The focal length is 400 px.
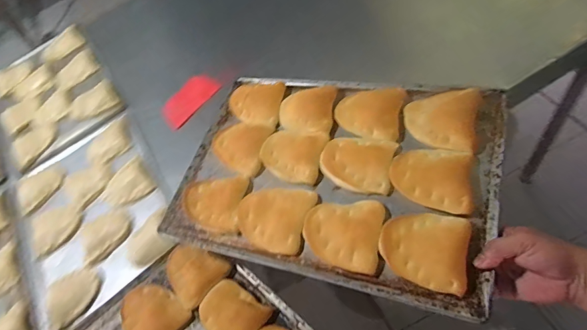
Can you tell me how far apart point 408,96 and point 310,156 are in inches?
6.91

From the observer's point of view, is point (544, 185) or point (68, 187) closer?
point (68, 187)

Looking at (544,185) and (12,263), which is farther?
(544,185)

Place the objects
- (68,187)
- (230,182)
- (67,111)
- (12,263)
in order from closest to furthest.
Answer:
(230,182)
(12,263)
(68,187)
(67,111)

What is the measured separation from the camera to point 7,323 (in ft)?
2.414

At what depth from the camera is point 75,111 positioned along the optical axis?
1040 mm

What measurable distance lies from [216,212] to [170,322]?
0.177m

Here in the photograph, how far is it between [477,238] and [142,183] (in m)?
0.694

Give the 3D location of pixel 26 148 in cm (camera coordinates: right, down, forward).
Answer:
(-72.0, -4.6, 102.5)

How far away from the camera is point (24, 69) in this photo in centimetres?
116.6

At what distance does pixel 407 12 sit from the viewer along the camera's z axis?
1317mm

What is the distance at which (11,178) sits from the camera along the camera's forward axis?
984mm

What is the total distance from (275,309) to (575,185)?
1436mm

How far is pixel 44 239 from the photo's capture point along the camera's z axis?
2.852ft

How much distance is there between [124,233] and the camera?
2.741 ft

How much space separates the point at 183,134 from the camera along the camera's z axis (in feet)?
3.067

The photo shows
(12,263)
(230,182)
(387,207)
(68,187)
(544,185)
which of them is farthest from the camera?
(544,185)

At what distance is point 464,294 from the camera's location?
17.89 inches

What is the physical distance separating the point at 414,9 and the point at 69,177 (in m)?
1.145

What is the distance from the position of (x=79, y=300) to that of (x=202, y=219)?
0.418 meters

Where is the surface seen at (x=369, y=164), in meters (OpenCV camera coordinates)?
(0.104, -0.001, 0.556)

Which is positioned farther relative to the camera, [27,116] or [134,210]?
[27,116]

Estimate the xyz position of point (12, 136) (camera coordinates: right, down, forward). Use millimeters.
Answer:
(-781, -80, 1054)
